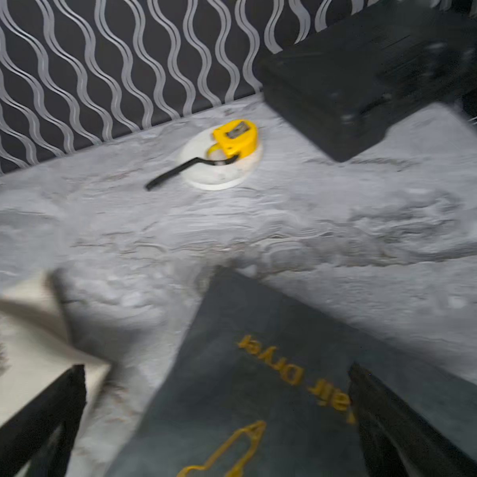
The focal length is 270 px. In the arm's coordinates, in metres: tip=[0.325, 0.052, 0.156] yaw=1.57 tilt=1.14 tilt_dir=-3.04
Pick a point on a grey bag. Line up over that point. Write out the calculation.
Grey bag: at (249, 411)
Where the gripper would land: (252, 414)
Error right in the picture ≈ -0.002 m
Error up in the picture ≈ 0.001 m
Picture right, in the arm's axes = (cos(yaw), sin(yaw)) = (cos(1.57), sin(1.57)) = (0.001, 1.000)
Picture up, in the arm's axes = (-sin(yaw), cos(yaw)) = (-1.000, 0.001)
Move = error right × picture right + error up × picture up = -0.002 × (0.001, 1.000) + 0.001 × (-1.000, 0.001) = (-0.001, -0.002) m
Goal = tip + move = (0.325, 0.052) + (-0.001, -0.002) = (0.324, 0.050) m
Distance to move = √((-0.001)² + (-0.002)²) = 0.002 m
Lined up already (within 0.02 m)? 0.002 < 0.02, so yes
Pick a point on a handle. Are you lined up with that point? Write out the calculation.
Handle: at (193, 161)
Where the gripper would land: (252, 414)
Error right in the picture ≈ -0.071 m
Error up in the picture ≈ 0.298 m
Picture right, in the arm's axes = (cos(yaw), sin(yaw)) = (cos(1.57), sin(1.57)) = (0.001, 1.000)
Picture up, in the arm's axes = (-sin(yaw), cos(yaw)) = (-1.000, 0.001)
Move = error right × picture right + error up × picture up = -0.071 × (0.001, 1.000) + 0.298 × (-1.000, 0.001) = (-0.298, -0.071) m
Goal = tip + move = (0.325, 0.052) + (-0.298, -0.071) = (0.027, -0.019) m
Distance to move = √((-0.298)² + (-0.071)²) = 0.306 m
Lined up (within 0.02 m)? 0.306 ≥ 0.02, so no
